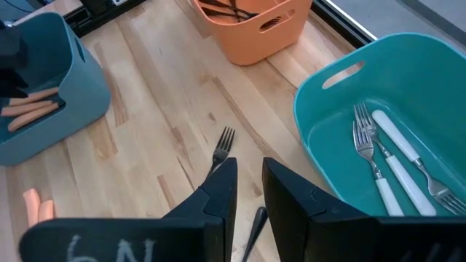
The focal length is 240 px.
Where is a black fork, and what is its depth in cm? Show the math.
Pixel: (226, 141)
Edges: (215, 168), (231, 128)
Size in the image = √((231 - 215)² + (168 - 128)²) = 43 px
True size ≈ 7.1 cm
Depth = focal length · true size / size in the image = 240 · 7.1 / 43 = 39.6 cm
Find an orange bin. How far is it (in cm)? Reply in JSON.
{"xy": [250, 42], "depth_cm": 36.5}
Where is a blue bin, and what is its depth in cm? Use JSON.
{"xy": [44, 73], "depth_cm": 48.5}
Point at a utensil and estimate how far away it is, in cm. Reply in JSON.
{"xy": [365, 121], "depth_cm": 34.7}
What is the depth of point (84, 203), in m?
0.385
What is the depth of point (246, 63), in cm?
42.1
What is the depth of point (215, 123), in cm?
40.0
